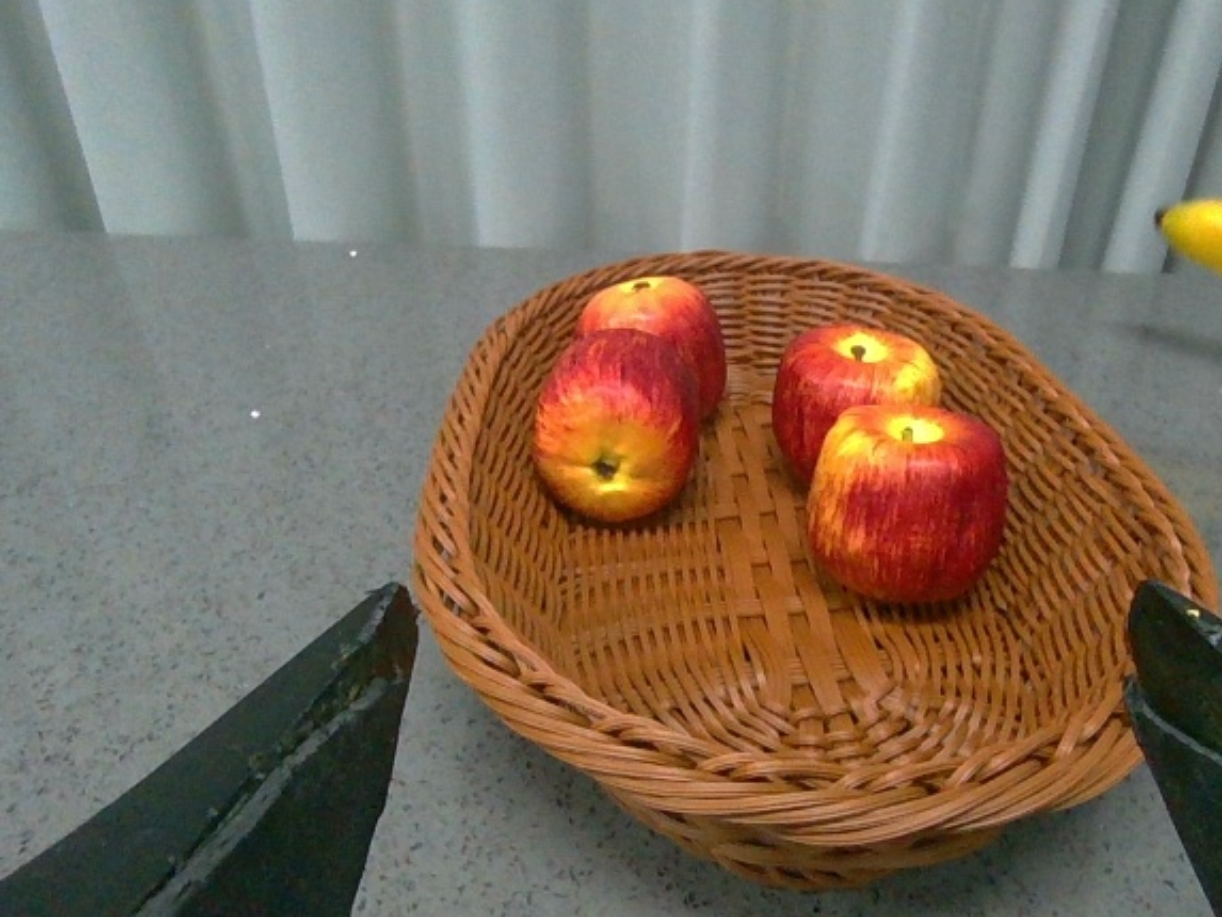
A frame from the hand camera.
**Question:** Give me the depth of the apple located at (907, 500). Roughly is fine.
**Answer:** 269 mm

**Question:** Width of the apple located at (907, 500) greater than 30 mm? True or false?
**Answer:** true

